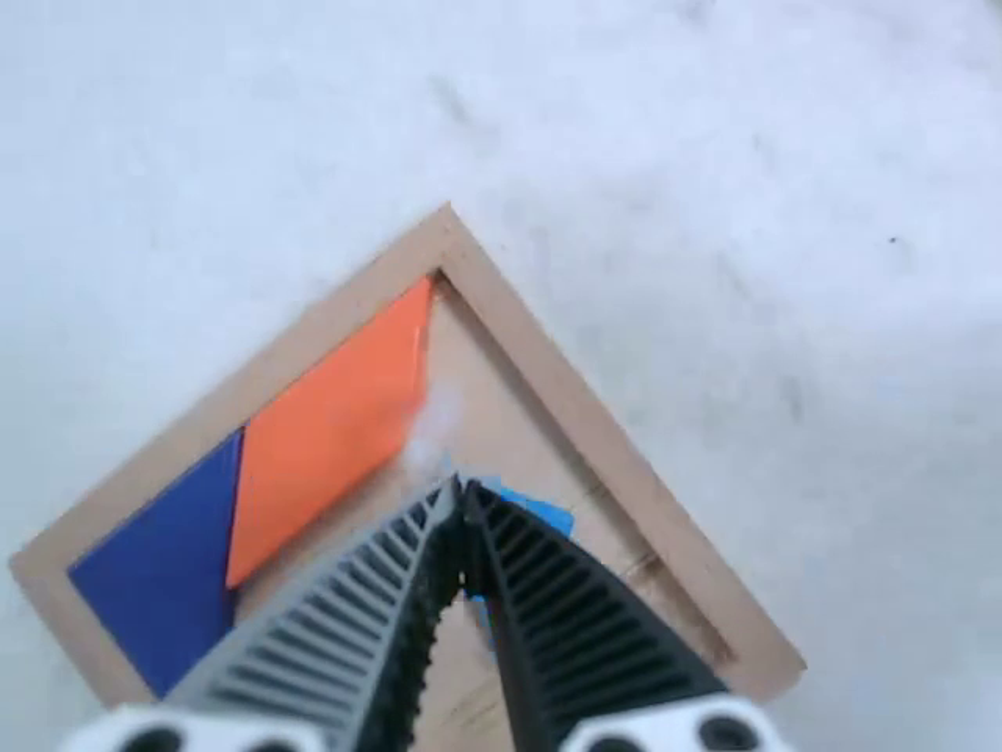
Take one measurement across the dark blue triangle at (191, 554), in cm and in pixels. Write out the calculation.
Physical size: about 2.7 cm
Opposite edges: (149, 503), (234, 605)
Size in the image = sqrt((234 - 149)^2 + (605 - 503)^2) = 133 px
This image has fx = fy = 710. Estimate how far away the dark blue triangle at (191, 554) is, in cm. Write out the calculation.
Depth = focal length * physical size / size in the image = 710 * 2.7 / 133 = 14.4 cm
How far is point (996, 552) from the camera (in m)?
0.14
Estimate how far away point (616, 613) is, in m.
0.10
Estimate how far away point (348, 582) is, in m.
0.10
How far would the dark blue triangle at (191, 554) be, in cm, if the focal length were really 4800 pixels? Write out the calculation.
Depth = focal length * physical size / size in the image = 4800 * 2.7 / 133 = 97.4 cm
